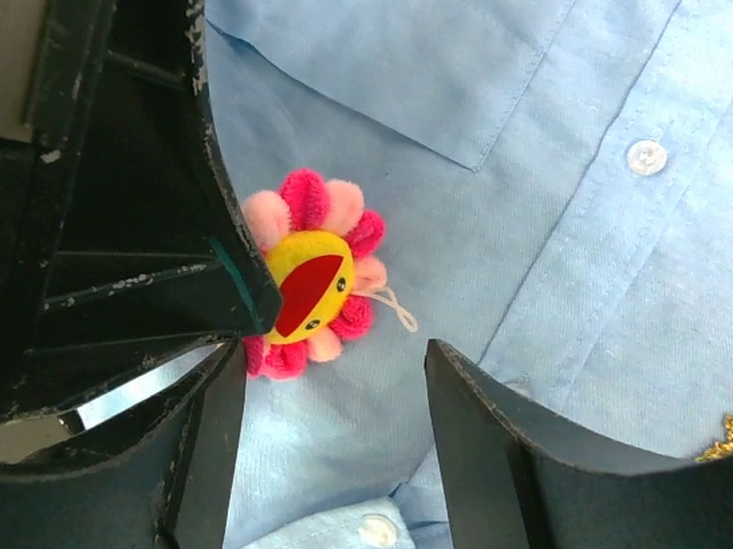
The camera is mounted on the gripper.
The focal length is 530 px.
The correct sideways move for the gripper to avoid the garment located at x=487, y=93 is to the left.
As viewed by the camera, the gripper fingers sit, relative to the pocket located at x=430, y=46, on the left.
